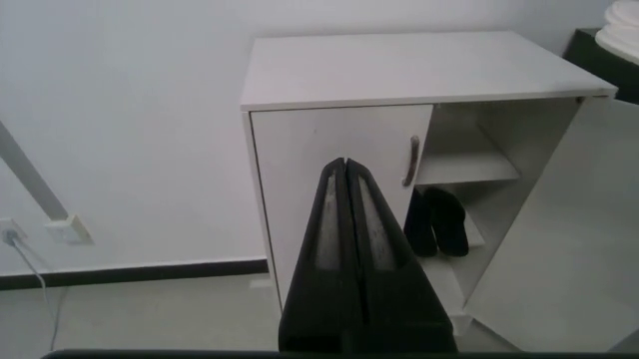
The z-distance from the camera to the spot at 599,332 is 65.6cm.
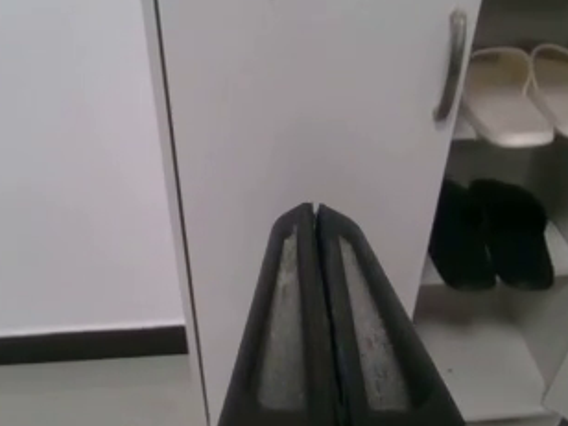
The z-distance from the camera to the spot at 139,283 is 99.2cm.
